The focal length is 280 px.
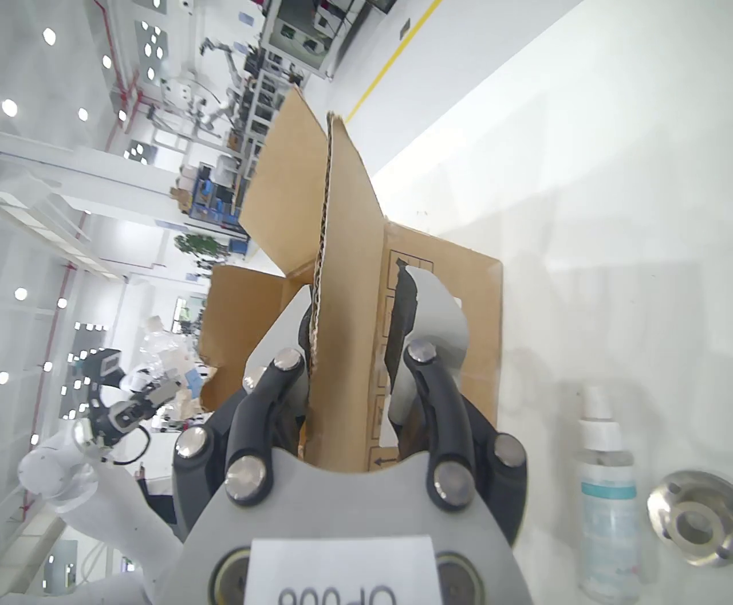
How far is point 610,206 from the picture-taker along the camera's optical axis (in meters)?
0.213

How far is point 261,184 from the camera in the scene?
306mm

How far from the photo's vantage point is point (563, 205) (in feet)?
0.816

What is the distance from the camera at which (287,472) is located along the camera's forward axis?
0.194 ft

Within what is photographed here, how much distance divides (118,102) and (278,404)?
836.1 cm

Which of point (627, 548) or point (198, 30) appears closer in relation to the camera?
point (627, 548)

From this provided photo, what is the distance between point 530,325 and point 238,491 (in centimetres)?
28.1

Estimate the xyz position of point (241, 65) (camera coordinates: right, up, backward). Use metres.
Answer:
(-1.986, 3.872, -4.507)

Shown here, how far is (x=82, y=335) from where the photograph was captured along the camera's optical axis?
18.963 ft

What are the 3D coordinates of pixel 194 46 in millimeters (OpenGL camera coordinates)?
(-3068, 4622, -4844)

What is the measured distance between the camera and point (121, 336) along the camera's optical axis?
5994 mm

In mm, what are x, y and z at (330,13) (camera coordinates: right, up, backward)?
(-255, 2678, -2485)

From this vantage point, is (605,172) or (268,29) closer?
(605,172)

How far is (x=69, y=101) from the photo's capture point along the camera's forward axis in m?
4.336

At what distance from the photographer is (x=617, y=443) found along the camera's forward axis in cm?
18.5

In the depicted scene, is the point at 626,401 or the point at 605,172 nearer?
the point at 626,401

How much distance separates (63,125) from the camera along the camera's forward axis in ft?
14.501

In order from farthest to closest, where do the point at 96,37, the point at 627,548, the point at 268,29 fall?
1. the point at 96,37
2. the point at 268,29
3. the point at 627,548

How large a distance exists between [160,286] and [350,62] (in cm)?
638.8

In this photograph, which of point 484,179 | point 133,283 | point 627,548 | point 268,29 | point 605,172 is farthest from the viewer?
point 133,283

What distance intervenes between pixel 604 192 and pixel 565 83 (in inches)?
5.29

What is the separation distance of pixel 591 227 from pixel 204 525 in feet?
1.003

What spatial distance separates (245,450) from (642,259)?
278 millimetres
